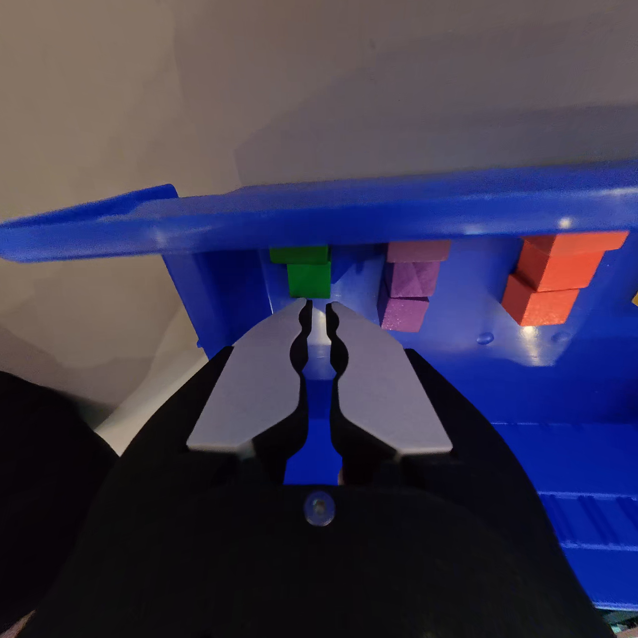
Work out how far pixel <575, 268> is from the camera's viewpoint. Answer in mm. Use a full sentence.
In camera coordinates, pixel <575, 268> has a depth of 114 mm.
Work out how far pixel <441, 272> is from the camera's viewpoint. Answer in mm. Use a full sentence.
In camera coordinates, pixel <441, 272> has a depth of 141 mm.
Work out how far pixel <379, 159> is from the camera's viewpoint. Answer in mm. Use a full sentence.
In camera coordinates, pixel <379, 159> has a depth of 115 mm.
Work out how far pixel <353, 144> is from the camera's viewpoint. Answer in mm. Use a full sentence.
In camera coordinates, pixel <353, 144> has a depth of 113 mm.
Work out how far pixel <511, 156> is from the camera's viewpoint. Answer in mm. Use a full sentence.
In camera coordinates, pixel <511, 156> has a depth of 111 mm.
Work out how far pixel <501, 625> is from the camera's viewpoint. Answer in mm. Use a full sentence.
In camera coordinates, pixel <501, 625> has a depth of 38 mm.
